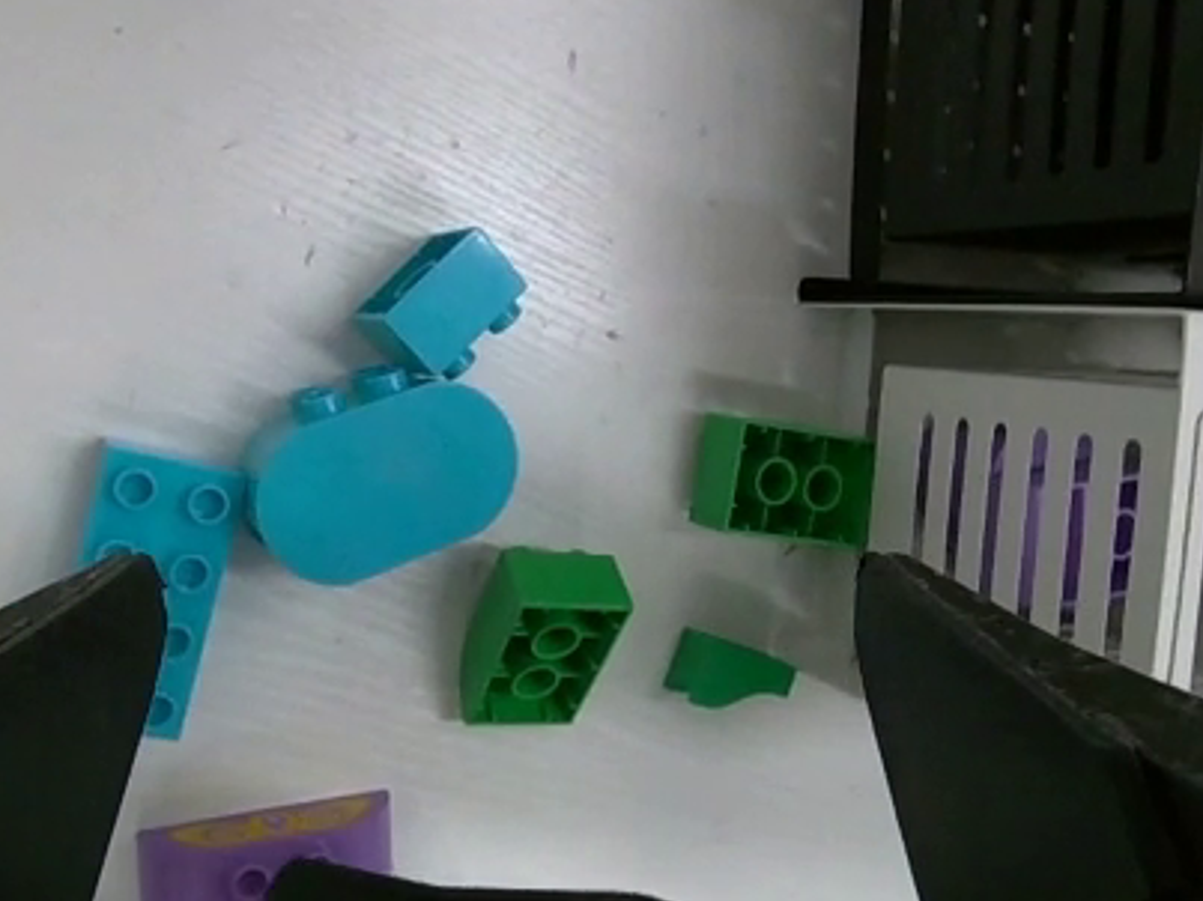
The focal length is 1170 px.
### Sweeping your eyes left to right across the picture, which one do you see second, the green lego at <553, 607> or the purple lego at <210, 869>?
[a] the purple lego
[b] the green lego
[b] the green lego

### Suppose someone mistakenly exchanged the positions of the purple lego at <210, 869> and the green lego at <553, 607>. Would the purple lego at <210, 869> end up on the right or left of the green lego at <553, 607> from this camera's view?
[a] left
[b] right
[b] right

